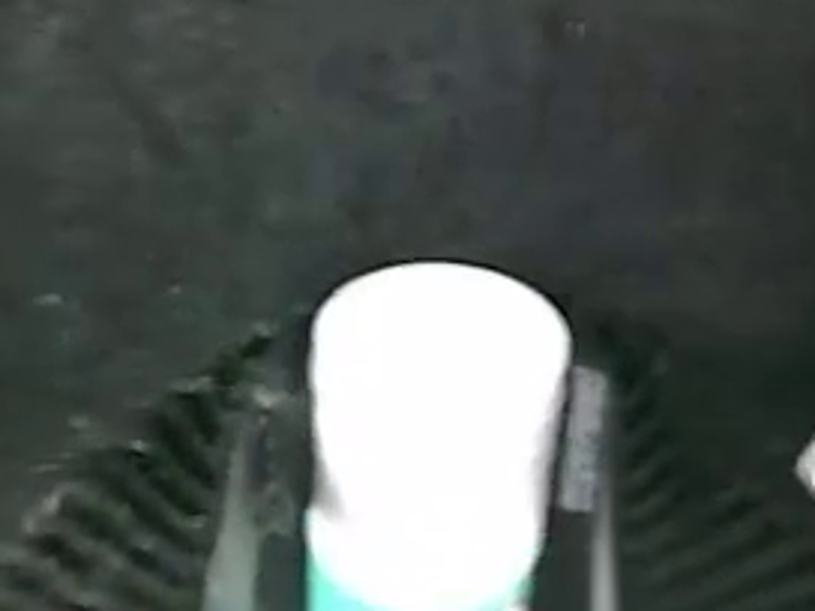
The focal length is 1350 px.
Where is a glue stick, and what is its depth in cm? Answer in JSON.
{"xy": [438, 360], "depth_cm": 11.3}
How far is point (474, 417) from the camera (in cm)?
11.2
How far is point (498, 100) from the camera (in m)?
0.112
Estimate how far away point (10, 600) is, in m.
0.093
